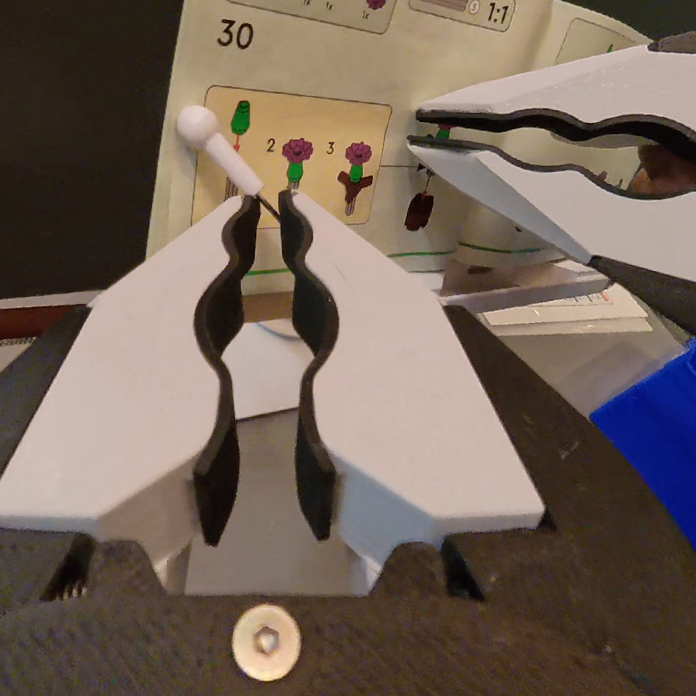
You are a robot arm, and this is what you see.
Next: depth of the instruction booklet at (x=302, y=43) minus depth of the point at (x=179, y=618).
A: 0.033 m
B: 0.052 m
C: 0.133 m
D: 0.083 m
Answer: D
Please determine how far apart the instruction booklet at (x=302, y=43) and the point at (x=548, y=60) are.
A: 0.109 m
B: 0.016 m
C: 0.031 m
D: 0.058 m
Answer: A
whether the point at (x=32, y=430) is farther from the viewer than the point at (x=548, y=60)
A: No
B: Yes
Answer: A
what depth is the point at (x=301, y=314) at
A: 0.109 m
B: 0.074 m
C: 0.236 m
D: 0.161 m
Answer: A
